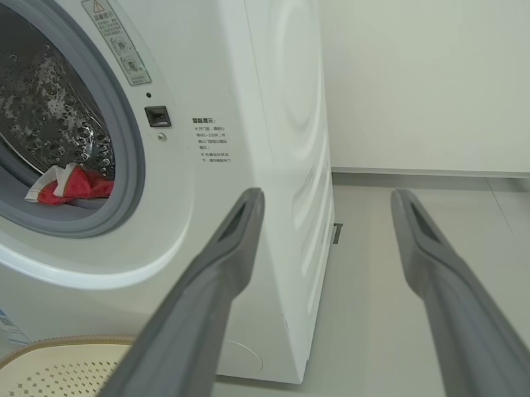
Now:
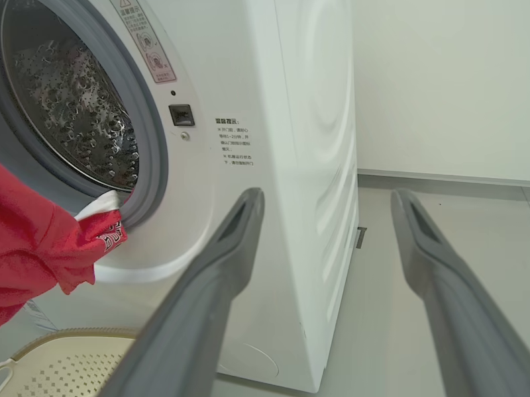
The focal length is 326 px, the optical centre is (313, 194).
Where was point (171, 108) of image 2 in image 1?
[147, 109]
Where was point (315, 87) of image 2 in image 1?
[286, 87]
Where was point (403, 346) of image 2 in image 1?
[382, 333]
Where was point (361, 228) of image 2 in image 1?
[337, 224]
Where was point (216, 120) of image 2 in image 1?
[193, 119]
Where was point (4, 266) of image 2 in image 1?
moved
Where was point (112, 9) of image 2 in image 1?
[85, 15]
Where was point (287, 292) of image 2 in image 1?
[268, 286]
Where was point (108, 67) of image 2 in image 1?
[82, 72]
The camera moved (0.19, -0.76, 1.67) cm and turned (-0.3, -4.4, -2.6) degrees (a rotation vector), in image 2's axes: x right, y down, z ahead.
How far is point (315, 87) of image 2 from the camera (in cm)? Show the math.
In image 1: (286, 87)
Lens distortion: small
With the camera's turn undone = (286, 87) rotated by (0.3, 4.4, 2.6) degrees = (316, 85)
Parallax in y = 85 - 87 = -2 px, too small to triangulate
Estimated depth ~ 40.5 cm
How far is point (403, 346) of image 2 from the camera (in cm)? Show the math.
In image 1: (382, 333)
Lens distortion: small
With the camera's turn undone = (382, 333) rotated by (0.3, 4.4, 2.6) degrees = (402, 337)
Parallax in y = 337 - 346 = -9 px, too small to triangulate
Estimated depth ~ 58.0 cm
